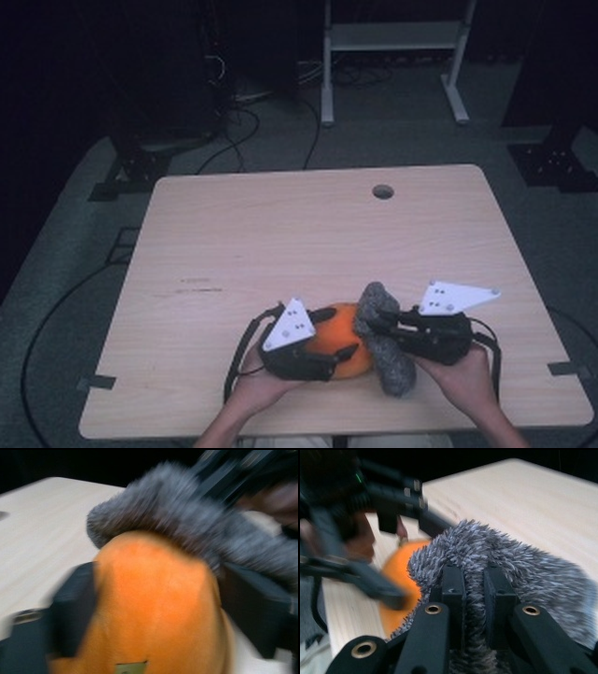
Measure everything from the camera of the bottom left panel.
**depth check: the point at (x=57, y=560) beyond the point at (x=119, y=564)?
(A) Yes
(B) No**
A

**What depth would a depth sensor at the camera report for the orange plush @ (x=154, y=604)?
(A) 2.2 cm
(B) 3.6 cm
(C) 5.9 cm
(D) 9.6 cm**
D

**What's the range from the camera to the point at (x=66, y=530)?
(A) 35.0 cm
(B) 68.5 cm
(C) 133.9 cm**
A

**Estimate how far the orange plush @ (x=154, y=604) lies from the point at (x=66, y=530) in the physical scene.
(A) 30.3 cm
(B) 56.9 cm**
A

